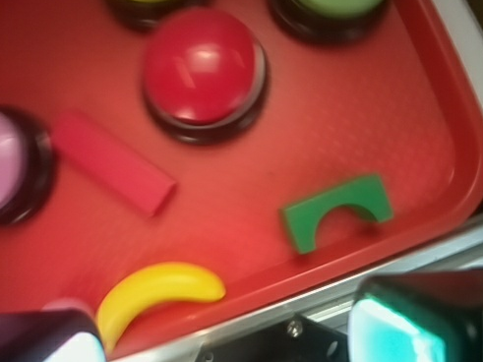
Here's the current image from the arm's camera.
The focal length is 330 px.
the red domed button located at column 203, row 69 real width	76 mm
measured depth of the red domed button located at column 203, row 69	192 mm
